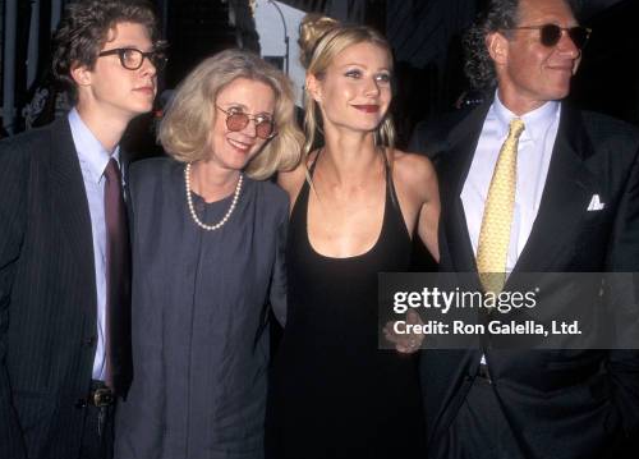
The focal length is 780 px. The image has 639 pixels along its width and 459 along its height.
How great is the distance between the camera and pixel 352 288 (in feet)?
10.8

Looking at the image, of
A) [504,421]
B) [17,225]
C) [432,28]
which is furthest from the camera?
[432,28]

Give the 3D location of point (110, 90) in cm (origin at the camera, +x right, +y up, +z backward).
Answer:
(-80, 53, -298)

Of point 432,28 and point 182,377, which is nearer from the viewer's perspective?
point 182,377

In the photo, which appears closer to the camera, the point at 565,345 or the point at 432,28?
the point at 565,345

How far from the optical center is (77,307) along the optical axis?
106 inches

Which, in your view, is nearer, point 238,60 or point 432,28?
point 238,60

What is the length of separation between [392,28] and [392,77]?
95.7 feet

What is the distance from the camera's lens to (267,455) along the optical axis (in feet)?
10.9

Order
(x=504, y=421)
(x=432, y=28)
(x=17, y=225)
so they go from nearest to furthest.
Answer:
(x=17, y=225) → (x=504, y=421) → (x=432, y=28)

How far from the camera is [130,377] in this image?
2.94m

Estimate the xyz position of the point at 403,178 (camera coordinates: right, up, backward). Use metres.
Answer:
(0.38, 0.23, -3.58)

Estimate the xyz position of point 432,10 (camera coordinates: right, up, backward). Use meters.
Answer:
(3.06, 5.91, -21.14)

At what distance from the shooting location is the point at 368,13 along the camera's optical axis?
4083 cm

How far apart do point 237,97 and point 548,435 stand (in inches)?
71.4

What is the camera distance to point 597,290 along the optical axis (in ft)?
9.94

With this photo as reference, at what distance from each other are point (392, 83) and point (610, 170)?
3.50ft

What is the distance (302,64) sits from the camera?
3750mm

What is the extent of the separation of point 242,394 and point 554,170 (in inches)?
59.0

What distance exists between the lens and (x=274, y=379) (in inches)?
131

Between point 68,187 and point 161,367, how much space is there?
78 cm

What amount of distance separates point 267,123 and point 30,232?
1.08 metres

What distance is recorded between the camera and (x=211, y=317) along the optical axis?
305 centimetres
